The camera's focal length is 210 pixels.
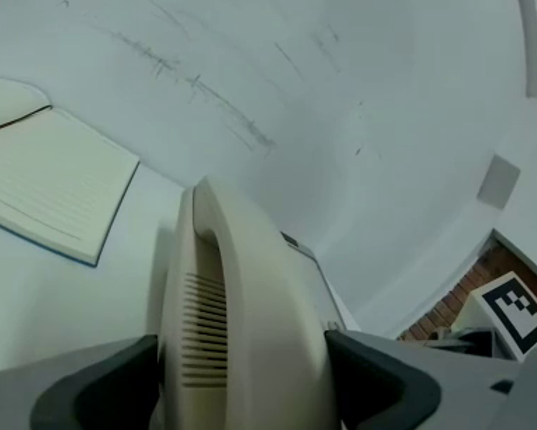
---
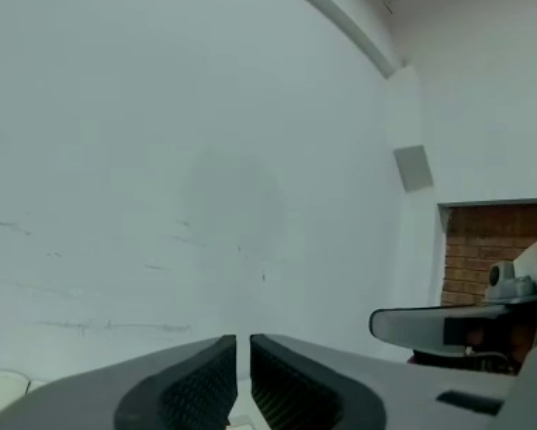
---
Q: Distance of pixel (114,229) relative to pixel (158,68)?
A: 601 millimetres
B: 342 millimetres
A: B: 342 millimetres
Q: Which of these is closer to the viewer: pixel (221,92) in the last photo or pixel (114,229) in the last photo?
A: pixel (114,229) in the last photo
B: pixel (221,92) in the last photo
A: A: pixel (114,229) in the last photo
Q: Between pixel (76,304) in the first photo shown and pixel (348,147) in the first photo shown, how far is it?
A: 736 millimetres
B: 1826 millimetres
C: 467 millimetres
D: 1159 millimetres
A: C: 467 millimetres
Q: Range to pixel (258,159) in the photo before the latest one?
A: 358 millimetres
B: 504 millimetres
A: A: 358 millimetres
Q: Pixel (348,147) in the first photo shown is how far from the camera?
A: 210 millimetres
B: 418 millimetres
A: B: 418 millimetres
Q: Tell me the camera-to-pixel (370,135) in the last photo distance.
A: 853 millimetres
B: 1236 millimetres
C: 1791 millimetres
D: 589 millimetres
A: A: 853 millimetres
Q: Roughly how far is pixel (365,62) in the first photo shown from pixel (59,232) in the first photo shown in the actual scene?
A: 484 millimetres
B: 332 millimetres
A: A: 484 millimetres
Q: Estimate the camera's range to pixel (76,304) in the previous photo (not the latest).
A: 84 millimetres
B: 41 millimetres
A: A: 84 millimetres
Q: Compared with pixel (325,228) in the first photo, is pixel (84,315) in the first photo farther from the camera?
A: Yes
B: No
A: B: No
